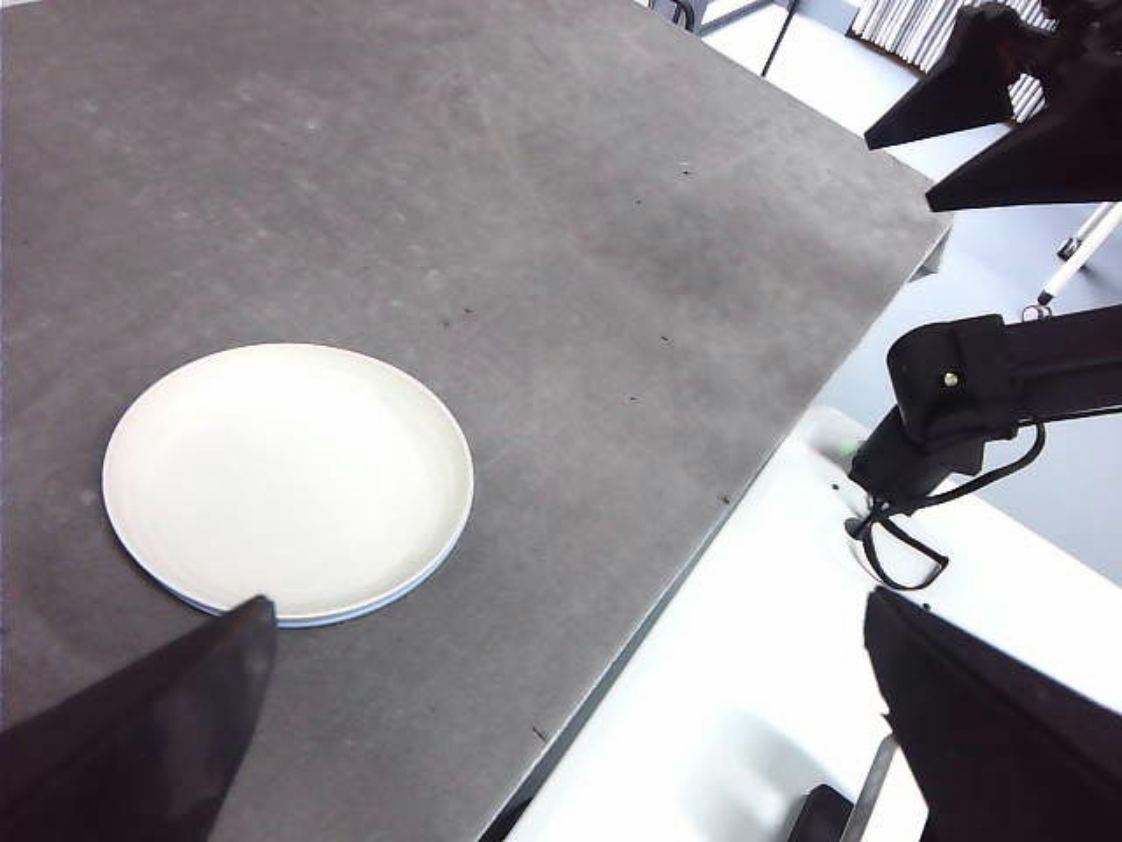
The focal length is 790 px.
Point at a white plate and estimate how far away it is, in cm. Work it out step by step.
Location: (298, 474)
Endpoints: (108, 448), (466, 517)
Apparent span = sqrt((466 - 108)**2 + (517 - 448)**2) = 365 px
True span ~ 21.2 cm
Depth = focal length * true span / apparent span = 790 * 21.2 / 365 = 45.9 cm
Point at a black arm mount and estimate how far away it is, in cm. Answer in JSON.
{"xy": [979, 378], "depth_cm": 52.2}
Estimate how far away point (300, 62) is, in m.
0.79
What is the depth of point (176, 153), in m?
0.66
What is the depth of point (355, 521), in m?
0.49
